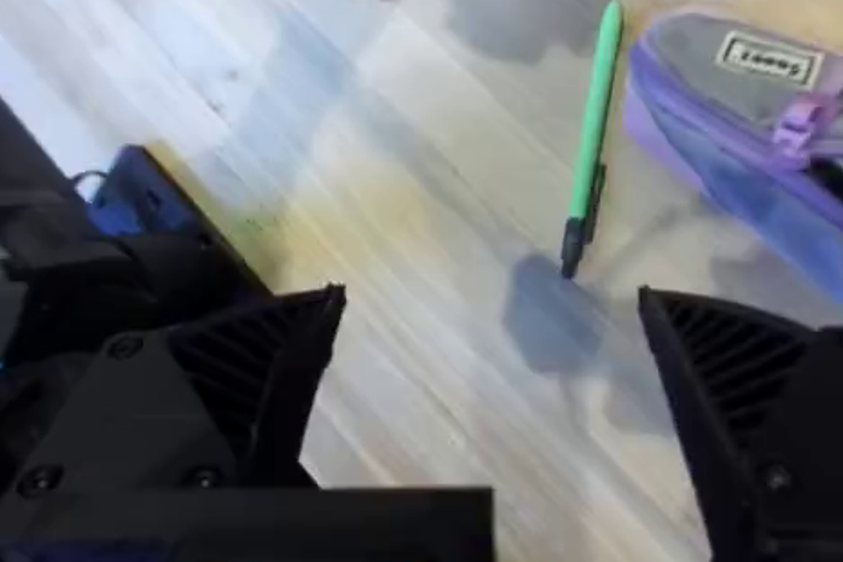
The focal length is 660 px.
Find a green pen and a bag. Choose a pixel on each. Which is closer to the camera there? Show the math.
Green pen: pixel (591, 169), depth: about 35.0 cm
Bag: pixel (756, 107), depth: about 25.2 cm
Comparison: 25.2 < 35.0
Closer to the camera: bag
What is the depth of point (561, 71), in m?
0.359
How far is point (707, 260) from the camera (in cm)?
33.8
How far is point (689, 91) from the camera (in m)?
0.254
